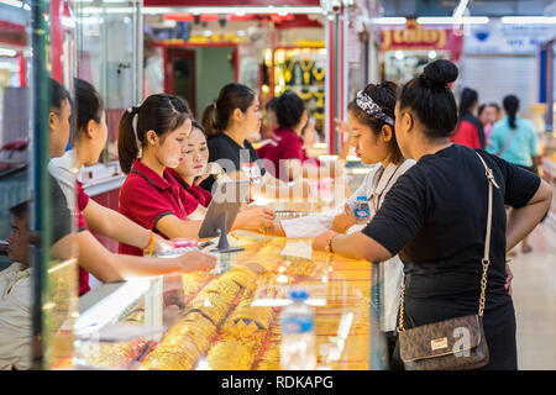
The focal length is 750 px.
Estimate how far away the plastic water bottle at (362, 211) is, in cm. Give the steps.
Edges: (360, 195), (363, 224)
Actual size ≈ 11.7 cm
Size in pixels = √((363 − 360)² + (224 − 195)²) = 29 px
Depth = focal length × actual size ÷ size in pixels = 750 × 11.7 ÷ 29 = 302.6 cm
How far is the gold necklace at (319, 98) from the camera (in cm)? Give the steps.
Edges: (318, 89), (318, 107)
Actual size ≈ 26.2 cm
Size in pixels = 107 − 89 = 18 px
Depth = focal length × actual size ÷ size in pixels = 750 × 26.2 ÷ 18 = 1091.7 cm
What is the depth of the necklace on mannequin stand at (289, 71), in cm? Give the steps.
Edges: (290, 59), (288, 84)
Actual size ≈ 38.9 cm
Size in pixels = √((290 − 288)² + (84 − 59)²) = 25 px
Depth = focal length × actual size ÷ size in pixels = 750 × 38.9 ÷ 25 = 1167.0 cm
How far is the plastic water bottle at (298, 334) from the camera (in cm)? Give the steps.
Edges: (298, 288), (298, 370)
Actual size ≈ 21.3 cm
Size in pixels = 370 − 288 = 82 px
Depth = focal length × actual size ÷ size in pixels = 750 × 21.3 ÷ 82 = 194.8 cm
